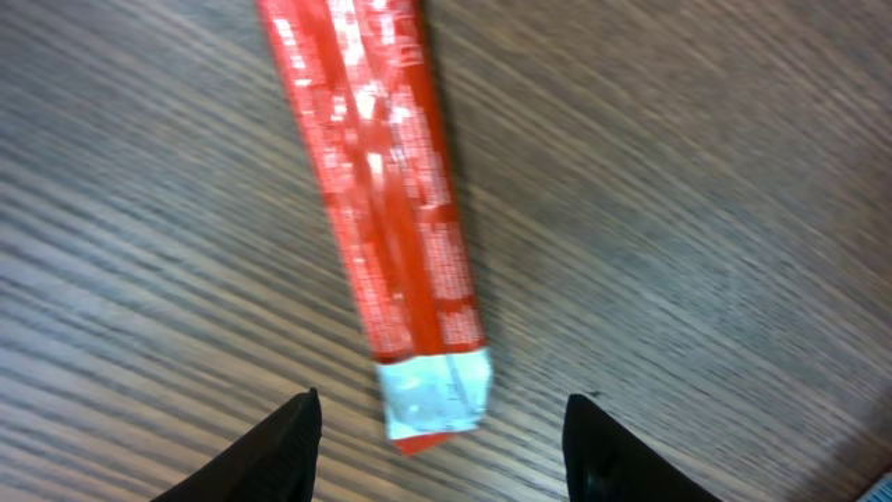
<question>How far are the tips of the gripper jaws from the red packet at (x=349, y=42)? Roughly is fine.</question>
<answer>about 78 mm</answer>
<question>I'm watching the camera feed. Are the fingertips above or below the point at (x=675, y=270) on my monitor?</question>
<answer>below</answer>
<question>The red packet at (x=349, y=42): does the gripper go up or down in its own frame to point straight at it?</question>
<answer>up</answer>
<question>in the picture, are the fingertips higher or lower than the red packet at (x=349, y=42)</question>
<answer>lower</answer>
